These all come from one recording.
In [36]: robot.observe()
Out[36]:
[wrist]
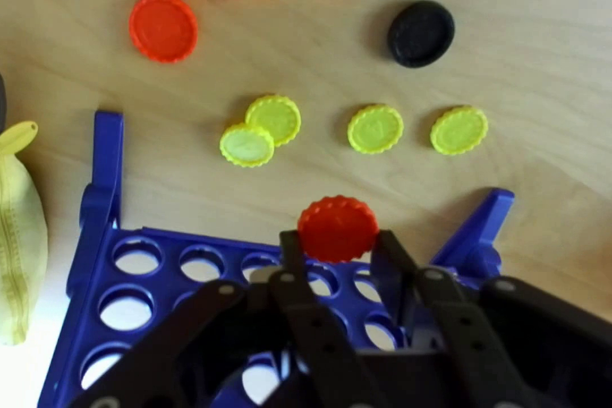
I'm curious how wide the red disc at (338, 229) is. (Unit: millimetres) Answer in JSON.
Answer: {"value_mm": 31}
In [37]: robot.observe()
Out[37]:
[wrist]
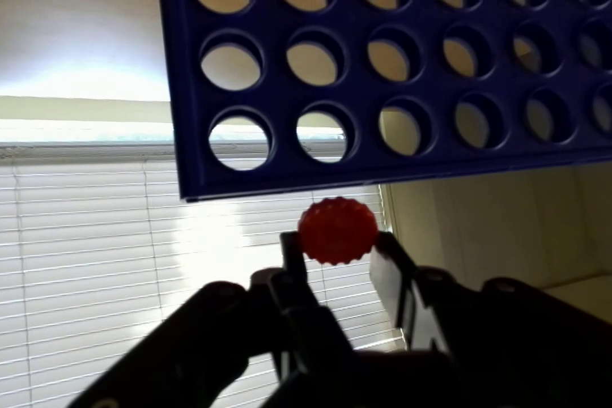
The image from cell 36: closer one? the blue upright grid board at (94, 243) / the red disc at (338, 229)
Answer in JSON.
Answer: {"value": "red disc"}
